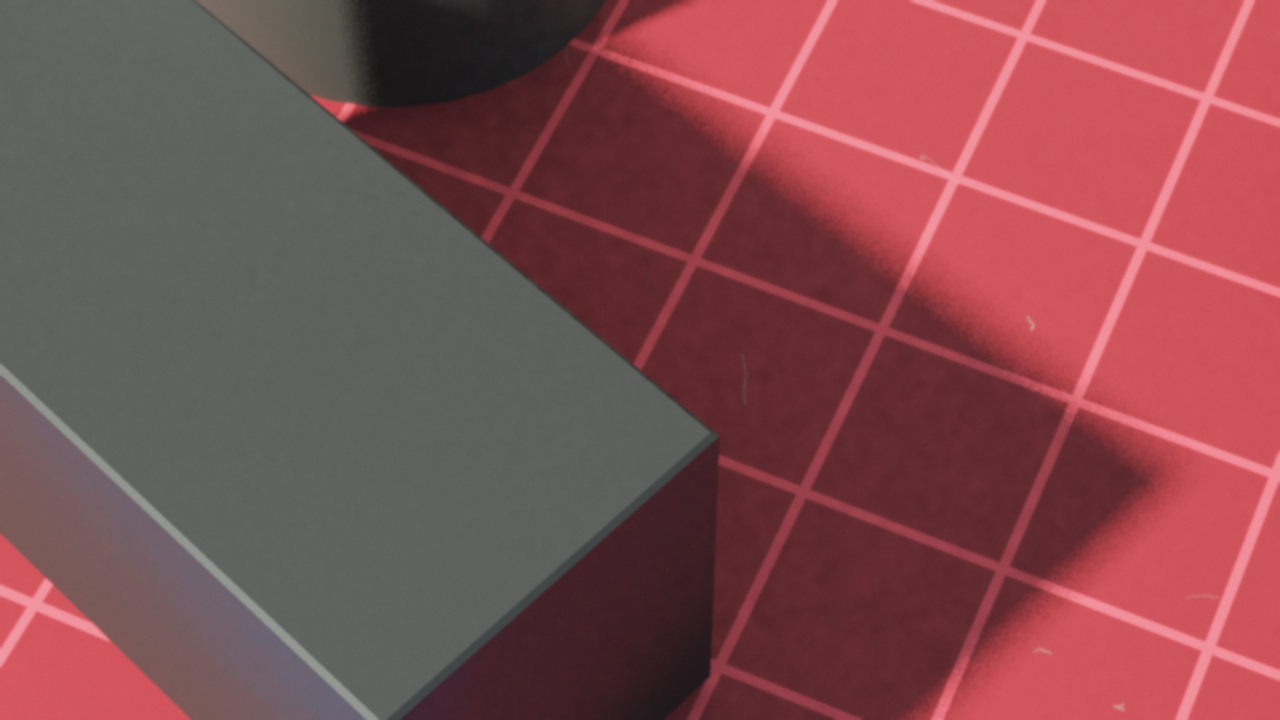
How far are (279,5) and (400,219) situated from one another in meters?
0.09

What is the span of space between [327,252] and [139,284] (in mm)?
24

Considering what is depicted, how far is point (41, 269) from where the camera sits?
1.210 ft

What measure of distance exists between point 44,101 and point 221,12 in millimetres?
86

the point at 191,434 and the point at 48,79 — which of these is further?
the point at 48,79

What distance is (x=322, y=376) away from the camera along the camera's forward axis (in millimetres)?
360

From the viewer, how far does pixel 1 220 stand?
14.69 inches

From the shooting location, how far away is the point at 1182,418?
437mm

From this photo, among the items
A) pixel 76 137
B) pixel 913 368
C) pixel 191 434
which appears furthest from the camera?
pixel 913 368

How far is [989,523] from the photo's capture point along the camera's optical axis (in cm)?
42.7

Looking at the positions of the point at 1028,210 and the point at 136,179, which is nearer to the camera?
the point at 136,179

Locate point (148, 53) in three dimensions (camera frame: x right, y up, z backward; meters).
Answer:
(-0.066, 0.041, -0.388)

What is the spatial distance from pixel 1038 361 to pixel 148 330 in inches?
5.73

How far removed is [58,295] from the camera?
36.7 cm

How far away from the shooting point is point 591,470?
35.3 centimetres

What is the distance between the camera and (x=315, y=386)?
0.36 meters

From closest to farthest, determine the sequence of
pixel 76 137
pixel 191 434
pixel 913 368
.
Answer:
pixel 191 434 < pixel 76 137 < pixel 913 368

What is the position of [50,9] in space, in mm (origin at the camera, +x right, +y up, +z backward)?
(-80, 47, -392)

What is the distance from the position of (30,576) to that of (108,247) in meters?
0.07

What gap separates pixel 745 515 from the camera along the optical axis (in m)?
0.43

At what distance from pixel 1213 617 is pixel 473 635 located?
12.9 centimetres

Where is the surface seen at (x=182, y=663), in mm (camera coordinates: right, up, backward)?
(-62, -41, -390)

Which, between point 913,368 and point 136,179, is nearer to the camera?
point 136,179
